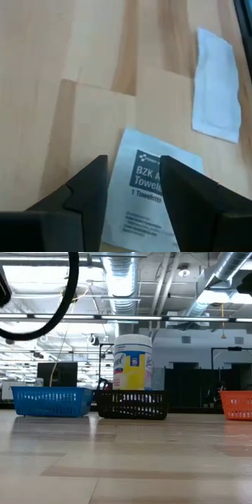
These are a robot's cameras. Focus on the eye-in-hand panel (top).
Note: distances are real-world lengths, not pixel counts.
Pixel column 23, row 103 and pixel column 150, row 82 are 6.6 centimetres apart.
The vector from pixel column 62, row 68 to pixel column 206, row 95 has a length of 8.5 centimetres.
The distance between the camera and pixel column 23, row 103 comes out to 9.8 centimetres.
